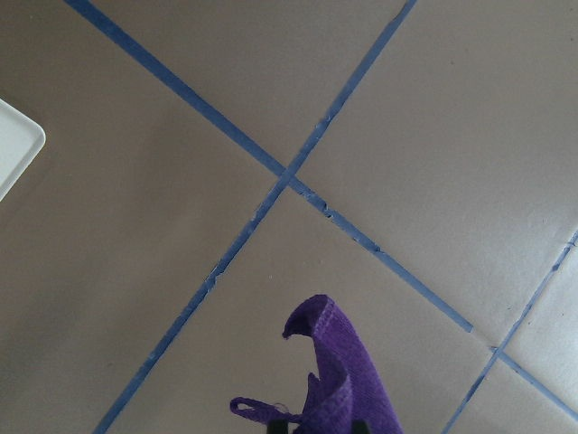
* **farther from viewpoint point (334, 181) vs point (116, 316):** Point (334, 181)
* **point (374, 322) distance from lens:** 0.442 m
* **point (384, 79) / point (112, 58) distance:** 0.224 m
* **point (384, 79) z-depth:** 0.375 m
